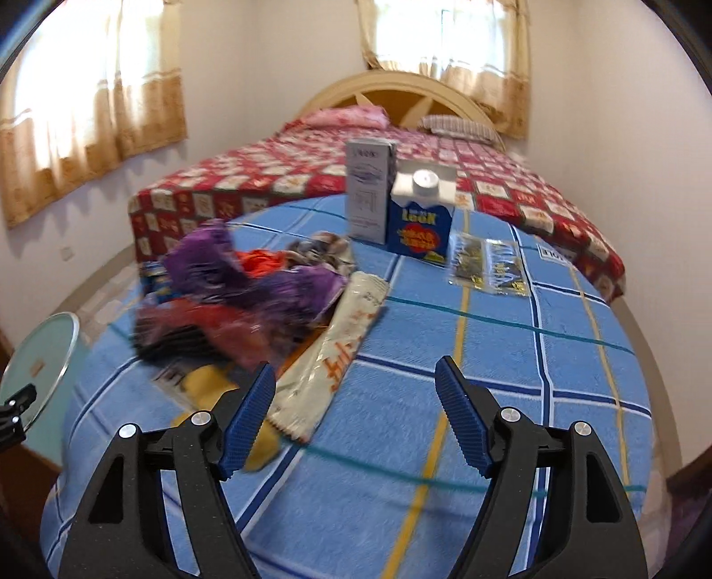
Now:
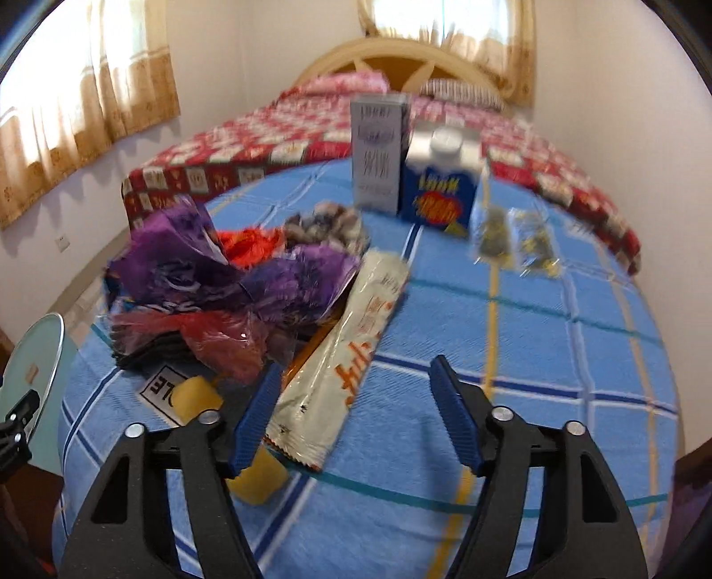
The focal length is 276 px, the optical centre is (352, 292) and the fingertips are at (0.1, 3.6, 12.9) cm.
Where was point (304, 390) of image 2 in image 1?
[297, 378]
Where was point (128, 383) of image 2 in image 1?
[143, 372]
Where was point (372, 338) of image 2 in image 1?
[354, 340]
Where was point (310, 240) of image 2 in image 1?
[307, 262]
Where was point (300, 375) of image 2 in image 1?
[294, 366]
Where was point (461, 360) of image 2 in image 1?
[430, 361]
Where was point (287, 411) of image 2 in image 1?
[282, 394]
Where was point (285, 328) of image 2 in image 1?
[282, 331]
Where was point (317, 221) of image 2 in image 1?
[314, 248]
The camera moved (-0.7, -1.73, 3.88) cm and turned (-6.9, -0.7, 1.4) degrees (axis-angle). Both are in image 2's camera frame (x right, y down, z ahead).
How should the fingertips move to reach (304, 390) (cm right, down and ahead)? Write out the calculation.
Match in image 1: (297, 378)
Lens distortion: small
Without the rotation = (297, 378) rotated by (6.9, 0.7, -1.4) degrees = (304, 344)
Shift in y = 344 - 390 = -46 px
Pixels from centre = 344 - 292 = 52 px
Depth = (focal length * move down - pixels from centre * move ahead) / shift = (276 * (-1.73) - 52 * 3.88) / (-46) = (-477.48 - 201.76) / (-46) = -679.24 / (-46) = 14.8 cm
Right of the camera: about -2.7 cm
Down from the camera: about 5.6 cm
Offset = (right, down, depth) - fingertips = (-2.7, 5.6, 14.8) - (0.1, 3.6, 12.9) = (-2.8, 2.0, 1.9) cm
Between the fingers? no
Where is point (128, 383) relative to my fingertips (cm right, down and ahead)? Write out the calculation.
Match in image 1: (143, 372)
Lens distortion: too large to triangulate
Depth: about 14.0 cm
Right of the camera: about -16.0 cm
Down from the camera: about 6.5 cm
Offset = (right, down, depth) - fingertips = (-16.0, 6.5, 14.0) - (0.1, 3.6, 12.9) = (-16.1, 2.9, 1.1) cm
Between the fingers? no
